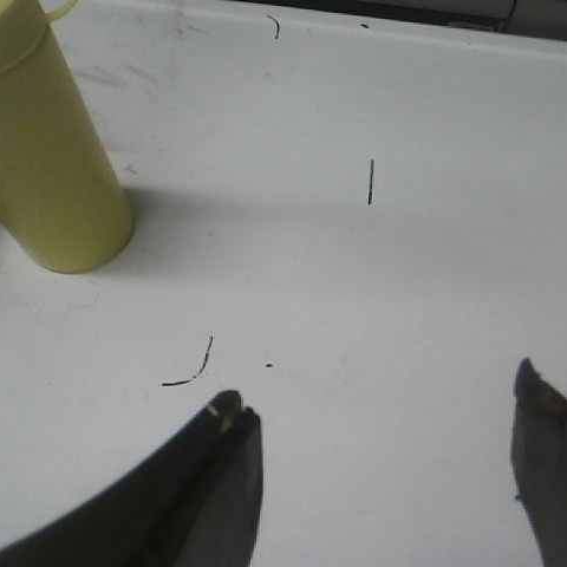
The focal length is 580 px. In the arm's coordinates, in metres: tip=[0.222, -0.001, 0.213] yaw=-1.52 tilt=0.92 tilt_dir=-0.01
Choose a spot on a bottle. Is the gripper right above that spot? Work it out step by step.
Bottle: at (64, 209)
Where the gripper would land: (353, 550)
Offset right in the image: about -0.150 m
Offset up in the image: about 0.148 m
Image right, in the arm's axes = (cos(yaw), sin(yaw)) = (cos(-1.52), sin(-1.52)) = (0.051, -0.999)
Image up, in the arm's axes = (-sin(yaw), cos(yaw)) = (0.999, 0.051)
Move = offset right * image right + offset up * image up = -0.150 * (0.051, -0.999) + 0.148 * (0.999, 0.051) = (0.140, 0.157) m
Goal = tip + move = (0.222, -0.001) + (0.140, 0.157) = (0.362, 0.156) m
Distance to move = sqrt(0.140^2 + 0.157^2) = 0.210 m
Lined up (within 0.02 m)? 0.210 >= 0.02, so no
